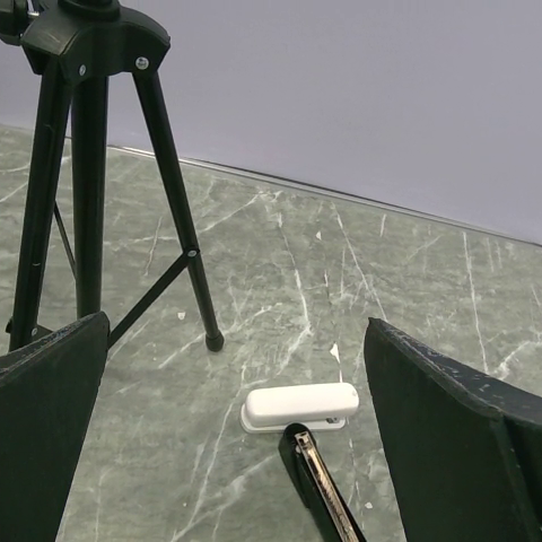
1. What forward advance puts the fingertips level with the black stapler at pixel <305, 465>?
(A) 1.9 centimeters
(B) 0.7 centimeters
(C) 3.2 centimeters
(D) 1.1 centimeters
(C)
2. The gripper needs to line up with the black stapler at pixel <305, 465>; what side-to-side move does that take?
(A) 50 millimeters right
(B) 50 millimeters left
(A)
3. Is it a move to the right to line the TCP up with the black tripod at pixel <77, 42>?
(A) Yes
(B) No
(B)
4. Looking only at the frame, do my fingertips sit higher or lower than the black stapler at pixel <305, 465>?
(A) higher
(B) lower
(A)
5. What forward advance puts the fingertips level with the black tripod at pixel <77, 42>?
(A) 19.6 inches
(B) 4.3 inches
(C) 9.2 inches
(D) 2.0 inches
(B)
